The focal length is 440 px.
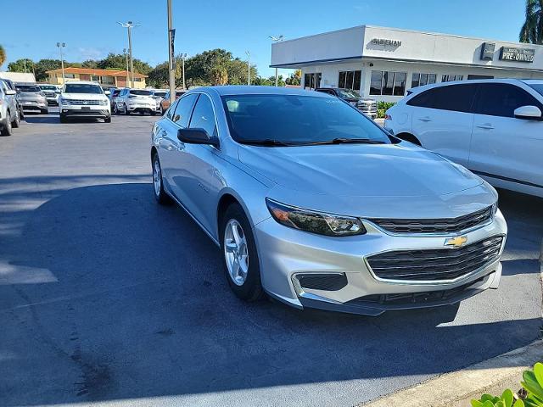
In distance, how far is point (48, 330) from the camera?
2.96 metres

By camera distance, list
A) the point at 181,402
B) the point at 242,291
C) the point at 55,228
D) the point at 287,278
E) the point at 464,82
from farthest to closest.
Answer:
the point at 464,82, the point at 55,228, the point at 242,291, the point at 287,278, the point at 181,402

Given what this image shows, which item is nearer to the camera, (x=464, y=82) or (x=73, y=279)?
(x=73, y=279)

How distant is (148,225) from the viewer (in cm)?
522

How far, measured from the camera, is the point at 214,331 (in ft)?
9.89

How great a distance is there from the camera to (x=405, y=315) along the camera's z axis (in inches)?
129

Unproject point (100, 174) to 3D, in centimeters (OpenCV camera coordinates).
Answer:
(-318, -54, 812)

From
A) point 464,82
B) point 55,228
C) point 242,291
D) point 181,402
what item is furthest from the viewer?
point 464,82

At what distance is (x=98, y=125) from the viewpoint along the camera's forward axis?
1803cm

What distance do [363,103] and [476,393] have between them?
23362 mm

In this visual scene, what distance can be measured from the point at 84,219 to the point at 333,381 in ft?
13.2

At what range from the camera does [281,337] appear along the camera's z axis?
9.71 feet

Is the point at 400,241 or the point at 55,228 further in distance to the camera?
the point at 55,228

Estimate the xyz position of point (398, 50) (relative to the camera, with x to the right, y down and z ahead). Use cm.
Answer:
(862, -1041, 2969)

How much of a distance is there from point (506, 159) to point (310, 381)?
15.4 feet

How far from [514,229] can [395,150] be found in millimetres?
2616

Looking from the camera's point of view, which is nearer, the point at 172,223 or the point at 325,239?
the point at 325,239

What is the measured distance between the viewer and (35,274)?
3818 mm

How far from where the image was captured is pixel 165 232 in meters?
4.99

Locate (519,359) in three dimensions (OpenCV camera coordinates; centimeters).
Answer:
(156, 99, 275)

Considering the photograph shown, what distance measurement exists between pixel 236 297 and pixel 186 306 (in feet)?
1.29

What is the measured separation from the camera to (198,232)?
16.5 feet

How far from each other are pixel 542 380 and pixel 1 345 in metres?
2.94
